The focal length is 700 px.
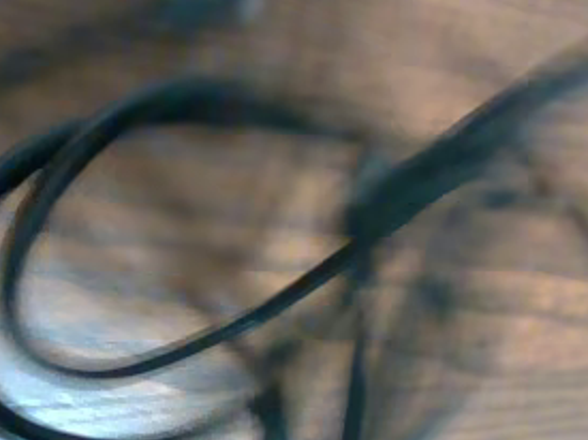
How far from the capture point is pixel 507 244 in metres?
0.22

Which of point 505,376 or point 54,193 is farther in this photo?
point 505,376

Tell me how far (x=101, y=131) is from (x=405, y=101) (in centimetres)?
8.6

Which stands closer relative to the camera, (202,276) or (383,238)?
(202,276)

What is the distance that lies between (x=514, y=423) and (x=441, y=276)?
0.06 metres

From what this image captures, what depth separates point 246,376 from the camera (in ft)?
0.61

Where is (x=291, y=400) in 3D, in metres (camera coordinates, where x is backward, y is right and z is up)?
(-0.193, -0.001, -0.051)

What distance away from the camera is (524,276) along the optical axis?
0.22m

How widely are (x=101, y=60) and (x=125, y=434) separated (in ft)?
0.31

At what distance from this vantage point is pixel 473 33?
20.8 centimetres

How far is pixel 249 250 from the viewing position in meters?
0.18

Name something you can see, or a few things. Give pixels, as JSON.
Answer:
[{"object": "black cable", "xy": [148, 368]}]

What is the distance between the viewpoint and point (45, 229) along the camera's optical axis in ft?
0.54

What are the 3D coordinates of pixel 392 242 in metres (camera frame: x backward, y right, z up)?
(-0.202, 0.028, -0.007)

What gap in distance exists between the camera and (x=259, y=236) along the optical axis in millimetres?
186

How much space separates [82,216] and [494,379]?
136 millimetres

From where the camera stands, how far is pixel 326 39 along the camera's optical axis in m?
0.19

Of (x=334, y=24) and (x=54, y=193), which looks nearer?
(x=54, y=193)
